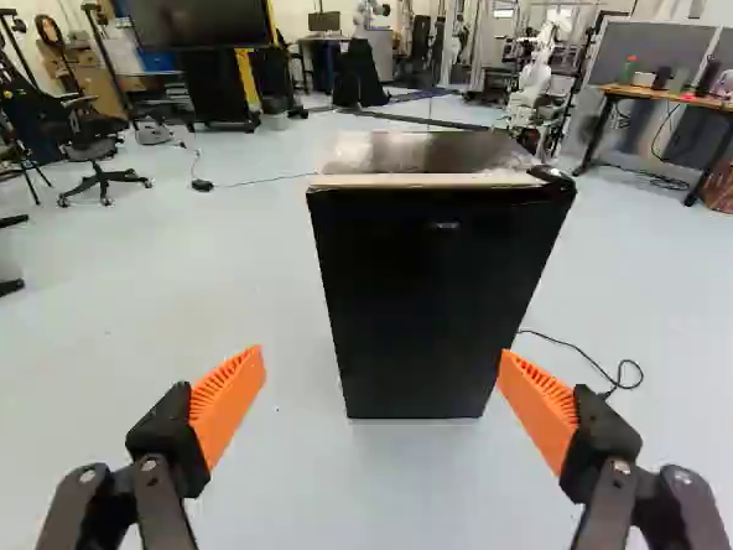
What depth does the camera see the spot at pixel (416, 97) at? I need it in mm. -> About 6546 millimeters.
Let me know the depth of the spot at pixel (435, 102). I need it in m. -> About 6.078 meters.
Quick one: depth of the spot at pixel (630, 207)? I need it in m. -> About 2.272 meters.
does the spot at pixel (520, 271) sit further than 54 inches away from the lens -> Nope.
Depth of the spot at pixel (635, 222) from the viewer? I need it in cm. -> About 207.7 centimeters.
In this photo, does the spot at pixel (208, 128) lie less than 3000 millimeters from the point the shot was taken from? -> Nope.
